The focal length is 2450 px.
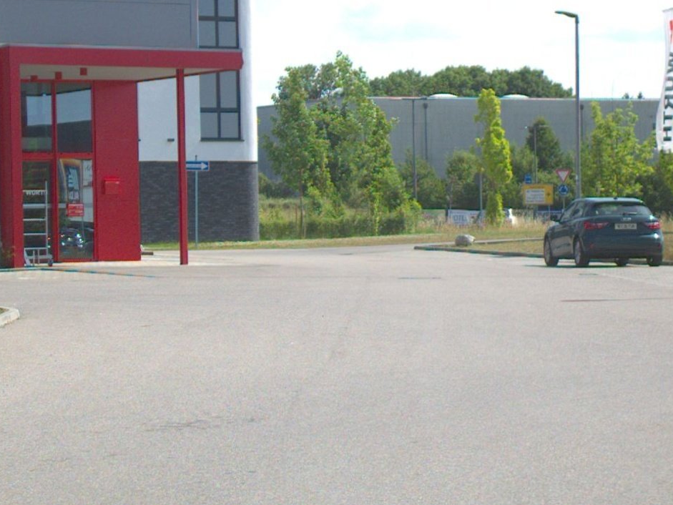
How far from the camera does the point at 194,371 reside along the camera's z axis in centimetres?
2043

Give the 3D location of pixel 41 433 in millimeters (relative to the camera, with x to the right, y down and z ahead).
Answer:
(-1834, 1119, 15175)

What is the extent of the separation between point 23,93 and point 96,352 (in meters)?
26.1

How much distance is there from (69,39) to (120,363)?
92.5 feet

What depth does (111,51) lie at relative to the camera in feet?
160

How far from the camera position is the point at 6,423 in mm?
15790

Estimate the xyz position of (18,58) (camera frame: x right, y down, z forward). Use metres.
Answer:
(-6.30, -3.82, 48.26)

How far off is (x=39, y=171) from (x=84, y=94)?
19.7ft

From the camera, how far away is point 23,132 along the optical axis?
158 ft

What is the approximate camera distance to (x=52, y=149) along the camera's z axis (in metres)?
53.3

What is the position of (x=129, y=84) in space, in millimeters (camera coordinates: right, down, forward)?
(-4601, -3713, 54164)

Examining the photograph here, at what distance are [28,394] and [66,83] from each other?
35678 mm

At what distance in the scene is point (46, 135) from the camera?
48.0m

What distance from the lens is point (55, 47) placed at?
4811 centimetres

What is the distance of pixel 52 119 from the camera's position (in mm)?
57346

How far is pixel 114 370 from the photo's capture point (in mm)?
20647

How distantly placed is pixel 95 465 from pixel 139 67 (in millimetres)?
37435
